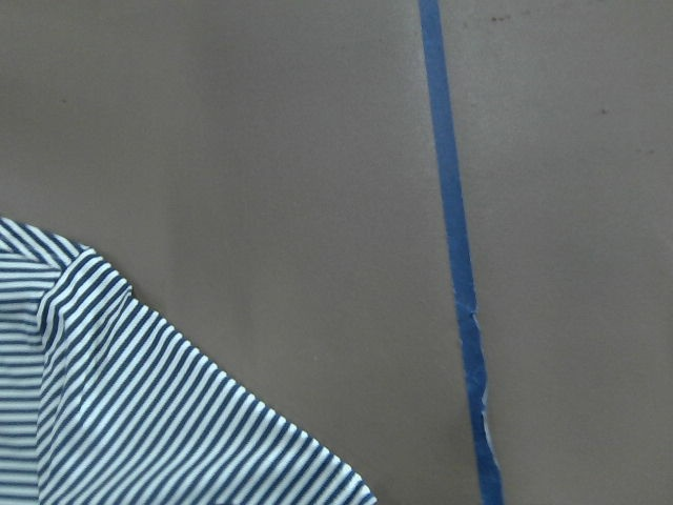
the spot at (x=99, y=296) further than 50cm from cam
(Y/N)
N
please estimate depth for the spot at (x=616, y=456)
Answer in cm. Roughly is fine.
21cm
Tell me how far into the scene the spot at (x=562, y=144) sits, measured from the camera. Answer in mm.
236mm
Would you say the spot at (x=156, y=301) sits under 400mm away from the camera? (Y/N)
Y
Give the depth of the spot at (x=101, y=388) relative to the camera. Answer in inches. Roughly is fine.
10in
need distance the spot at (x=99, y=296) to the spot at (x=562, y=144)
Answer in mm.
248mm
